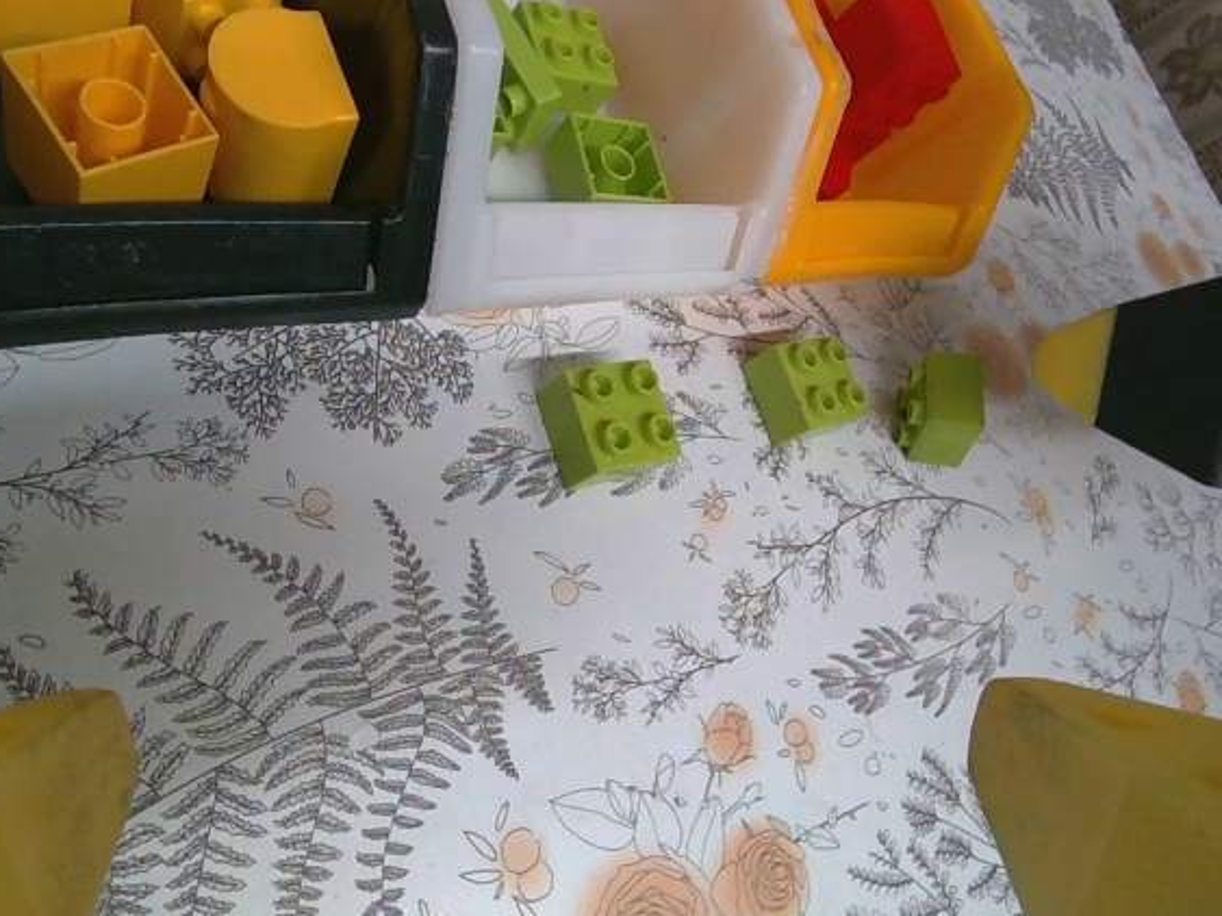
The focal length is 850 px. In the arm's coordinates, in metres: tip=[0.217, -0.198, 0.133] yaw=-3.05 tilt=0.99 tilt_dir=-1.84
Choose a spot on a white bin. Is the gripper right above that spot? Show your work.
White bin: at (593, 257)
Spot straight below the gripper: (296, 772)
Error right in the picture ≈ 0.058 m
Error up in the picture ≈ 0.133 m
Picture right, in the arm's axes = (cos(yaw), sin(yaw)) = (cos(-3.05), sin(-3.05)) = (-0.996, -0.091)
Picture up, in the arm's axes = (-sin(yaw), cos(yaw)) = (0.091, -0.996)
Move = error right * picture right + error up * picture up = 0.058 * (-0.996, -0.091) + 0.133 * (0.091, -0.996) = (-0.046, -0.138) m
New position = tip + move = (0.217, -0.198) + (-0.046, -0.138) = (0.171, -0.336) m
Distance to move = sqrt((-0.046)^2 + (-0.138)^2) = 0.145 m
Lined up (within 0.02 m)? 0.145 >= 0.02, so no
